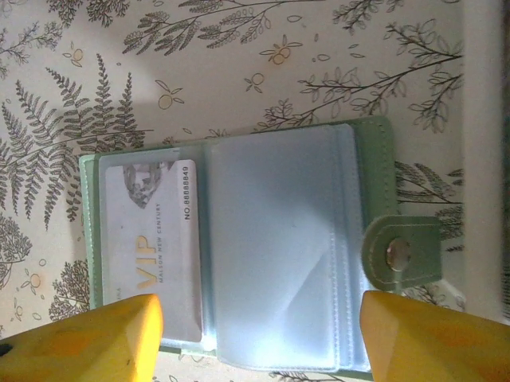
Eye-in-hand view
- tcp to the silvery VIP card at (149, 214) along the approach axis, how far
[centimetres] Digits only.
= 6.3
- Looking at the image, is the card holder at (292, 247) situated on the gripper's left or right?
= right
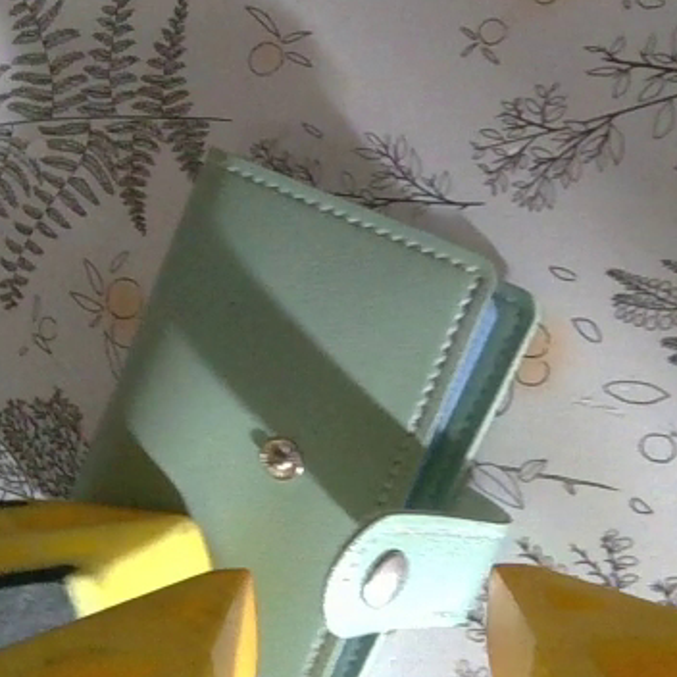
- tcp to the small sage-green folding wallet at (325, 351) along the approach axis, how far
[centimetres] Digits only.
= 6.0
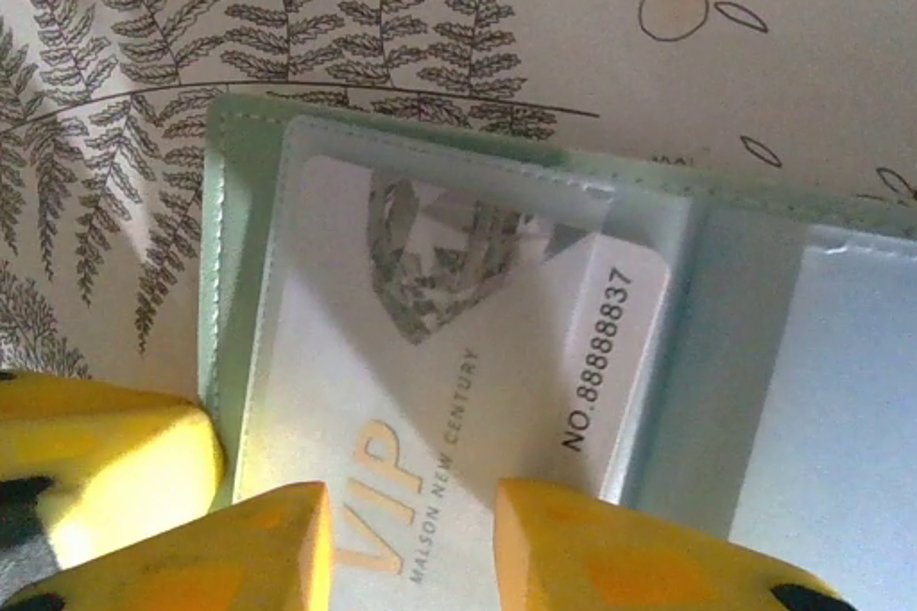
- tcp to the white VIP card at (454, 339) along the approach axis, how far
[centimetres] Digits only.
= 1.3
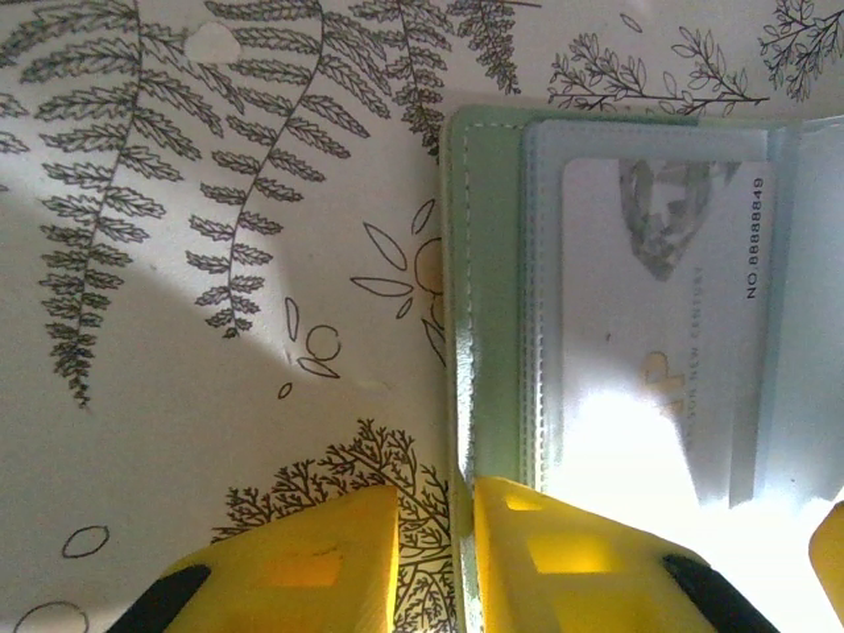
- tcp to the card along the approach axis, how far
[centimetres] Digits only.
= 2.8
